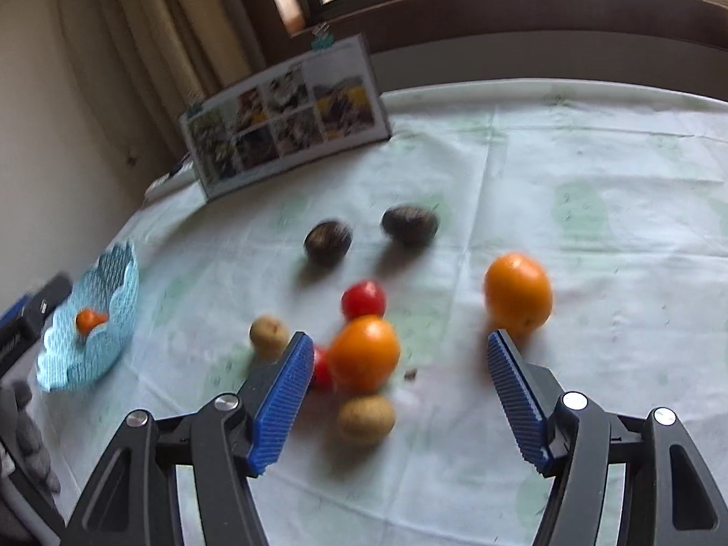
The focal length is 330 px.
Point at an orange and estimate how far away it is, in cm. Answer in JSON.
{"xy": [363, 355], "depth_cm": 15.0}
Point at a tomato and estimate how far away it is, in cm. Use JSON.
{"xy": [365, 297], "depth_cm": 19.1}
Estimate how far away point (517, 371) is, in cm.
8.9
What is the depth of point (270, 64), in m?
0.765
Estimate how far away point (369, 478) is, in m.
0.132
